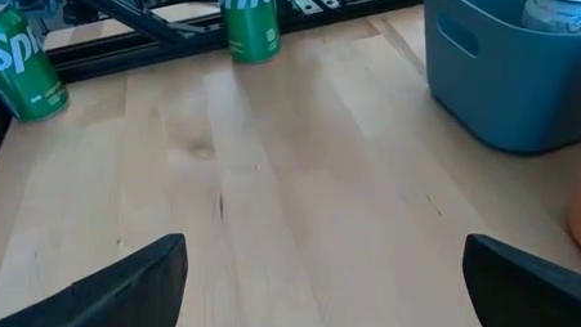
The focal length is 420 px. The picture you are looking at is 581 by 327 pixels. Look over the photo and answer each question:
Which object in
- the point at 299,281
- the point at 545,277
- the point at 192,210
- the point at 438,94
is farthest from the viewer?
the point at 438,94

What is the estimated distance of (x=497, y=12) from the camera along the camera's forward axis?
1.366ft

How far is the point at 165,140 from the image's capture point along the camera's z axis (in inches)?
17.18

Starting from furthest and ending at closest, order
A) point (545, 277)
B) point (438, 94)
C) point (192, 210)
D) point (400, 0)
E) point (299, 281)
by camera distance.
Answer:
point (400, 0), point (438, 94), point (192, 210), point (299, 281), point (545, 277)

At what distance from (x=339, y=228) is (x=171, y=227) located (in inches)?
5.48

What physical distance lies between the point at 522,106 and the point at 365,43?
261 millimetres

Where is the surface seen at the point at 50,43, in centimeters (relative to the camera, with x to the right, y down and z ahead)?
(-37.1, -18.6, 65.5)

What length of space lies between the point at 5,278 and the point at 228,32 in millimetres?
354

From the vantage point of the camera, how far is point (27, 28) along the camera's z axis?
1.534 feet

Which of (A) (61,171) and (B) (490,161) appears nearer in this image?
(B) (490,161)

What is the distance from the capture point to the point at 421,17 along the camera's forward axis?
22.61 inches

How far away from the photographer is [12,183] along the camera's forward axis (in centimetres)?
41.4

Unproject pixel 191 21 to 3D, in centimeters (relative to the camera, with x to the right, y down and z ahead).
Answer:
(-14.0, -20.0, 60.0)

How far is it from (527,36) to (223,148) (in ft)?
0.889

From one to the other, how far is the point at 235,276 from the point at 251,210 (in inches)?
2.52

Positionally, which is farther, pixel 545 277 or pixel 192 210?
pixel 192 210

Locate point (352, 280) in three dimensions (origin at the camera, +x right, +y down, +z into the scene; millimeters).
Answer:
(44, 82, 289)

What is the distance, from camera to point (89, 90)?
53.5 cm

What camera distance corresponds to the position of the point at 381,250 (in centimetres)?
30.5

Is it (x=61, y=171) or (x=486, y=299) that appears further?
(x=61, y=171)

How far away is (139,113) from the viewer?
48.0cm

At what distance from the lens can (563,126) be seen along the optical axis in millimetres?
333

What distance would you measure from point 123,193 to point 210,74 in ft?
0.683
